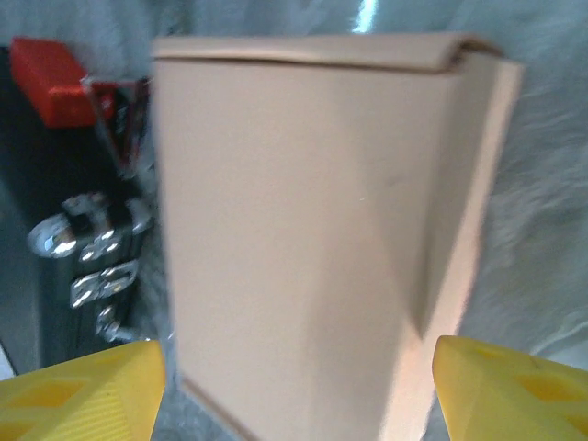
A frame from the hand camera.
How far apart sideways are the gripper tips and the box @ (327, 163), and in what direction? No need to be exact. To line the gripper up with the box @ (327, 163), it needs to move 7 mm right.
How far past the fingertips, in the pointing direction, is the box @ (327, 163)? No need to be exact. The forward offset of the box @ (327, 163) from the gripper's fingertips along the gripper's pointing direction is 18 mm.
How far across, left or right, is the black case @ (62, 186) from the jaws? No need to be exact. The lateral move that lines the hand up with the black case is 134 mm left.
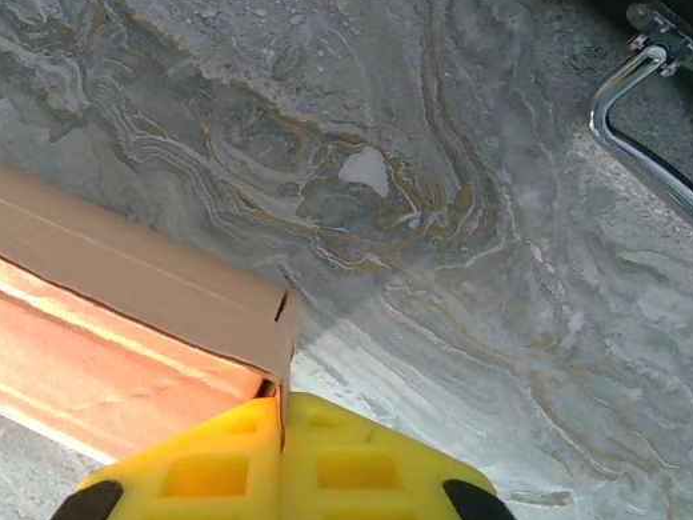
How far apart sideways are the gripper tips and the box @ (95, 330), and in what direction? No need to be exact. To line the gripper up with the box, it needs to move 37 mm left.
How far past the fingertips, in the pointing direction, is the box? No need to be exact. The forward offset of the box from the gripper's fingertips along the gripper's pointing direction is 16 mm.
